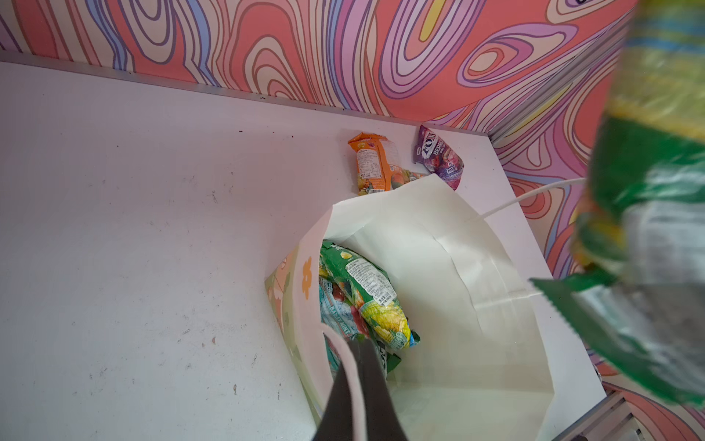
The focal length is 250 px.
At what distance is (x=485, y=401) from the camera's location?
0.22m

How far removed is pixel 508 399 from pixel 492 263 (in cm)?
10.8

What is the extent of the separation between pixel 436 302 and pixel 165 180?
426 mm

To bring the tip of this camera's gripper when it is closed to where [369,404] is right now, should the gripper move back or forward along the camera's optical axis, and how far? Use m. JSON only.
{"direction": "back", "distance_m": 0.030}

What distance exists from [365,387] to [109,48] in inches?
24.05

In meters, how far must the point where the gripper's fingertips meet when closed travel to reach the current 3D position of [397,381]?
0.30

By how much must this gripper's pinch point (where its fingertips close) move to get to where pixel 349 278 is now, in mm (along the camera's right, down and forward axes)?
(-5, 17, 199)

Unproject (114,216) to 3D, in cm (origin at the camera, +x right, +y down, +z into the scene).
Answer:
(-33.1, 0.0, 33.8)

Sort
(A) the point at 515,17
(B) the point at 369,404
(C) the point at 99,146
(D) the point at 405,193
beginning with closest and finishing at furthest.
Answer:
(B) the point at 369,404 → (D) the point at 405,193 → (C) the point at 99,146 → (A) the point at 515,17

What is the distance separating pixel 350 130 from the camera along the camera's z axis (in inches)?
22.91

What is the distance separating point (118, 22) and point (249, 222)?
34.9 cm

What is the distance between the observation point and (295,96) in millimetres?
564

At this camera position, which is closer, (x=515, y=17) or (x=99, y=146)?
(x=99, y=146)

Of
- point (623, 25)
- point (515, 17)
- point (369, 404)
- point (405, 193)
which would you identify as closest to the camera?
point (369, 404)

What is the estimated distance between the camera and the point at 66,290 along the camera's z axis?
0.960ft

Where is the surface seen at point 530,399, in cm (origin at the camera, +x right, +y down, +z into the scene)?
(14.3, 13.9, 20.1)

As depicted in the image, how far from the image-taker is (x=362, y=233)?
1.032ft

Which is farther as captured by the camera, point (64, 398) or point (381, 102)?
point (381, 102)

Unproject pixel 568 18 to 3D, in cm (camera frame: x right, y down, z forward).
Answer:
(47.6, -41.3, 54.9)

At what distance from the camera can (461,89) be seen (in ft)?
2.19

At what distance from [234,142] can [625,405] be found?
102.7 cm

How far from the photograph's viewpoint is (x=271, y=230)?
0.41 meters

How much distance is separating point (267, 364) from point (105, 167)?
0.35 meters

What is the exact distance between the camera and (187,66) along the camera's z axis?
45.8 cm

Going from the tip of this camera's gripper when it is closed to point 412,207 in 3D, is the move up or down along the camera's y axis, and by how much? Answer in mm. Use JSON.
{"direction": "up", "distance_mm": 60}

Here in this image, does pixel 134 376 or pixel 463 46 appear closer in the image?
pixel 134 376

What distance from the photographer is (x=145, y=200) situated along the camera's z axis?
14.18 inches
